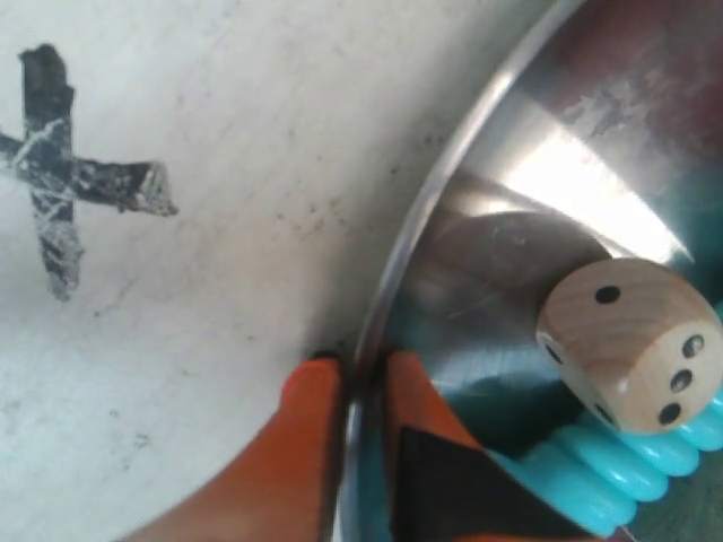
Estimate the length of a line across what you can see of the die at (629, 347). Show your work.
Physical size ≈ 3.1 cm
Opposite edges: (578, 398), (691, 286)
Size in pixels = √((691 - 578)² + (398 - 286)²) = 159 px
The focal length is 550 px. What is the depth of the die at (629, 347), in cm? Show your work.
Distance = focal length · physical size / size in pixels = 550 · 3.1 / 159 = 10.7 cm
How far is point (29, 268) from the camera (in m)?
0.097
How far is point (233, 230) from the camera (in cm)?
10.5
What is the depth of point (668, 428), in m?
0.107
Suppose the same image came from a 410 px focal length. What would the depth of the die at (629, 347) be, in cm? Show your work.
Distance = focal length · physical size / size in pixels = 410 · 3.1 / 159 = 8.0 cm
